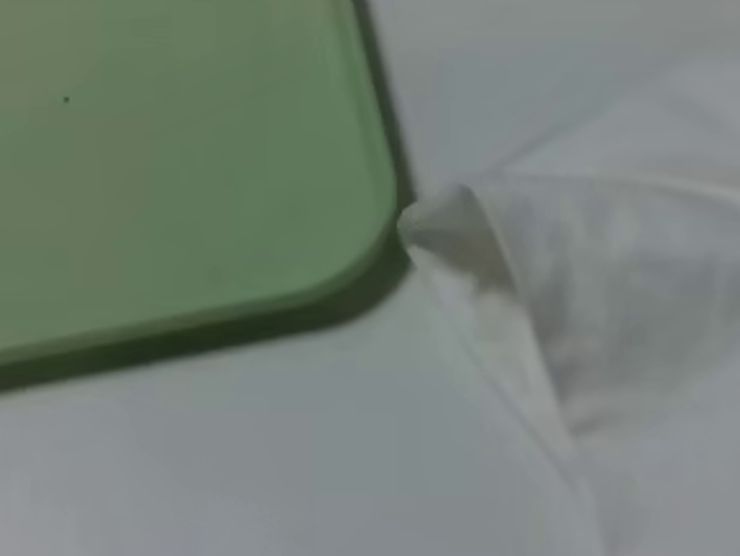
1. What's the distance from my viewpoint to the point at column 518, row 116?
17.3 inches from the camera.
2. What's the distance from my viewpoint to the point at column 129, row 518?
15.2 inches from the camera.
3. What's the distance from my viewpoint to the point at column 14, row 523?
15.2 inches from the camera.
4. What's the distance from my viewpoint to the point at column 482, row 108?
17.4 inches from the camera.
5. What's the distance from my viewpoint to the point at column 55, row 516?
15.2 inches from the camera.
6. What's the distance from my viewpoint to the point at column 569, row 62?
17.7 inches from the camera.
